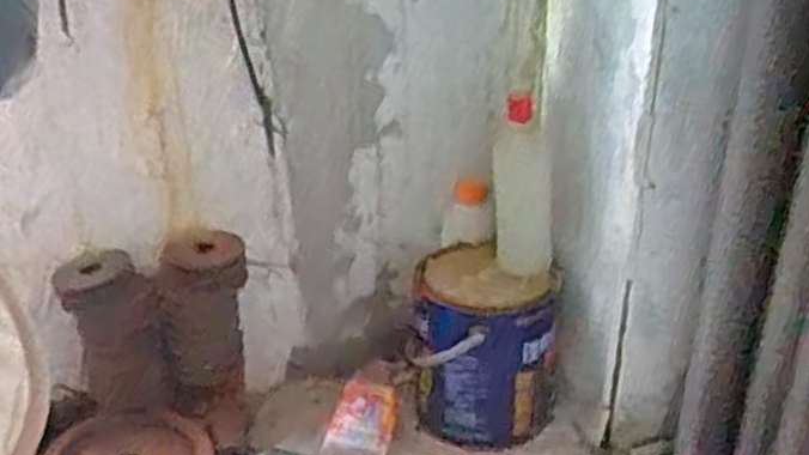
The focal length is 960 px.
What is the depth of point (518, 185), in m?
1.006
